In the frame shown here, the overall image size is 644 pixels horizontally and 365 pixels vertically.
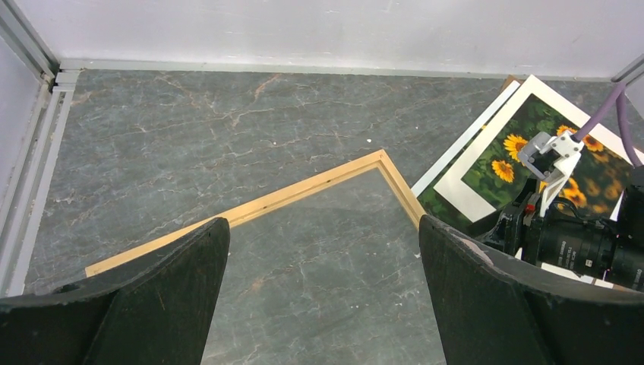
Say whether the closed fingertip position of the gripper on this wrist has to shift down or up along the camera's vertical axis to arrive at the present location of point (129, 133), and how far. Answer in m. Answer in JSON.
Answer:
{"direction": "up", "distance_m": 0.094}

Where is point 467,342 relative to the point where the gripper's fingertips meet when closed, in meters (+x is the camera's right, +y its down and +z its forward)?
(0.044, 0.029, -0.051)

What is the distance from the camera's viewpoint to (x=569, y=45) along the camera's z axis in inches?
26.14

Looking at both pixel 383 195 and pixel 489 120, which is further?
pixel 489 120

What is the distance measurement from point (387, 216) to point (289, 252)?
157mm

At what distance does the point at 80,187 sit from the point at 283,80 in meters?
0.350

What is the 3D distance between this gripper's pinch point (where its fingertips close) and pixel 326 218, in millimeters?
332

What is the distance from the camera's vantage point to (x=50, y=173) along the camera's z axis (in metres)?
0.443

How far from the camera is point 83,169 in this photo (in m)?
0.453

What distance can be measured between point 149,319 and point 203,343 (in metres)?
0.041

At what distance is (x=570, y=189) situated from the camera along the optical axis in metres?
0.578

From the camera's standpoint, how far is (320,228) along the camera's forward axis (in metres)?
0.472

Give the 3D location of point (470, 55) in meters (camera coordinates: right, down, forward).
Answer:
(0.287, -0.256, 0.654)

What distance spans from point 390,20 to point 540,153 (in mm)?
371

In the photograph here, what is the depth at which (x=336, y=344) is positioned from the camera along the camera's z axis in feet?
1.334

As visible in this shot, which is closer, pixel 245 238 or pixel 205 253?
pixel 205 253

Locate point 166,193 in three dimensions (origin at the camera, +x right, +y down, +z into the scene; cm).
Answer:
(-22.5, 1.4, 45.8)

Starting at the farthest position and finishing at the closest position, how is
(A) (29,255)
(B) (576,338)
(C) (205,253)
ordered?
(A) (29,255) > (C) (205,253) > (B) (576,338)

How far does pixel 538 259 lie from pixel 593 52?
61.9 centimetres

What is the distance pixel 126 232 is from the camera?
1.396 feet

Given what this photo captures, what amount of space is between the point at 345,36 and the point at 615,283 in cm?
50.6

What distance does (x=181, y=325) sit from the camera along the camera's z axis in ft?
0.327

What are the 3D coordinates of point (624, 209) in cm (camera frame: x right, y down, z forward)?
(25.4, 2.2, 27.7)

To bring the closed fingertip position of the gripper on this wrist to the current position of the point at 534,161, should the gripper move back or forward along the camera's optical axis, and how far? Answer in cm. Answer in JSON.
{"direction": "forward", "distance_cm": 16.0}

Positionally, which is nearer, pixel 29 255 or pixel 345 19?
pixel 29 255

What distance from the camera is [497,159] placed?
0.581 meters

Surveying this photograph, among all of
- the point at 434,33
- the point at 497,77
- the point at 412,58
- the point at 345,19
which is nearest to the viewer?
the point at 345,19
